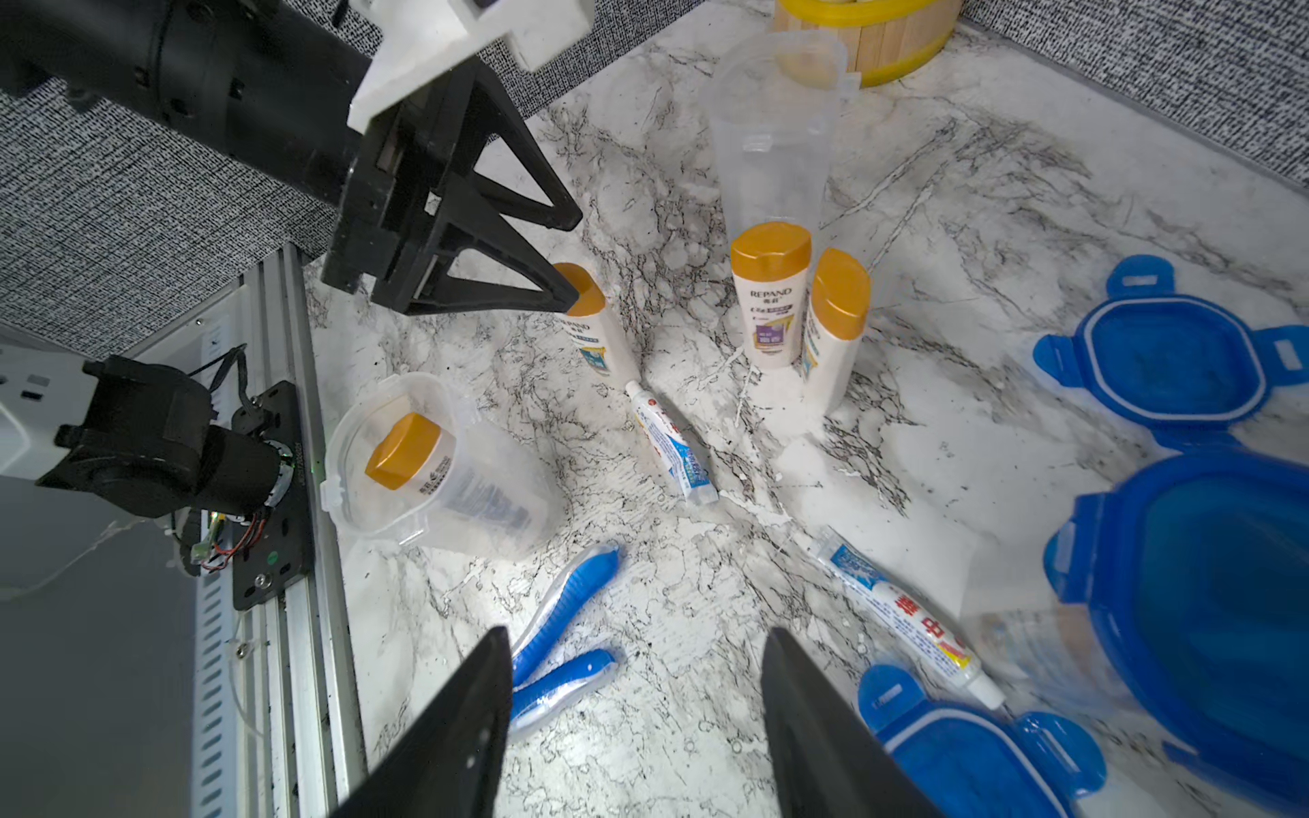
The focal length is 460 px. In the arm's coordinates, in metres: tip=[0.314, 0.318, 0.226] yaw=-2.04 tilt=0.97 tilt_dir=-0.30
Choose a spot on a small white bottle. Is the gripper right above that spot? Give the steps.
Small white bottle: at (593, 328)
Spot straight below the gripper: (722, 655)
Error right in the image ≈ -0.062 m
Error up in the image ≈ 0.173 m
Image right, in the arm's axes = (cos(yaw), sin(yaw)) = (cos(-2.04), sin(-2.04)) = (-0.452, -0.892)
Image up, in the arm's axes = (-sin(yaw), cos(yaw)) = (0.892, -0.452)
Move = error right × image right + error up × image up = -0.062 × (-0.452, -0.892) + 0.173 × (0.892, -0.452) = (0.182, -0.023) m
Target = tip + move = (0.314, 0.318) + (0.182, -0.023) = (0.496, 0.295) m
Length of the move = √(0.182² + (-0.023)²) = 0.183 m
Lined up (within 0.02 m)? 0.183 ≥ 0.02, so no
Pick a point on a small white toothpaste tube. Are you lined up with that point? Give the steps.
Small white toothpaste tube: at (656, 424)
Spot straight below the gripper: (722, 655)
Error right in the image ≈ -0.036 m
Error up in the image ≈ 0.140 m
Image right, in the arm's axes = (cos(yaw), sin(yaw)) = (cos(-2.04), sin(-2.04)) = (-0.452, -0.892)
Image up, in the arm's axes = (-sin(yaw), cos(yaw)) = (0.892, -0.452)
Move = error right × image right + error up × image up = -0.036 × (-0.452, -0.892) + 0.140 × (0.892, -0.452) = (0.141, -0.031) m
Target = tip + move = (0.314, 0.318) + (0.141, -0.031) = (0.455, 0.287) m
Length of the move = √(0.141² + (-0.031)²) = 0.144 m
Lined up (within 0.02 m)? 0.144 ≥ 0.02, so no
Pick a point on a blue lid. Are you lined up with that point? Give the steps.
Blue lid: at (988, 768)
Spot straight below the gripper: (722, 655)
Error right in the image ≈ 0.129 m
Error up in the image ≈ -0.044 m
Image right, in the arm's axes = (cos(yaw), sin(yaw)) = (cos(-2.04), sin(-2.04)) = (-0.452, -0.892)
Image up, in the arm's axes = (-sin(yaw), cos(yaw)) = (0.892, -0.452)
Move = error right × image right + error up × image up = 0.129 × (-0.452, -0.892) + (-0.044) × (0.892, -0.452) = (-0.098, -0.095) m
Target = tip + move = (0.314, 0.318) + (-0.098, -0.095) = (0.216, 0.223) m
Length of the move = √((-0.098)² + (-0.095)²) = 0.136 m
Lined up (within 0.02 m)? 0.136 ≥ 0.02, so no
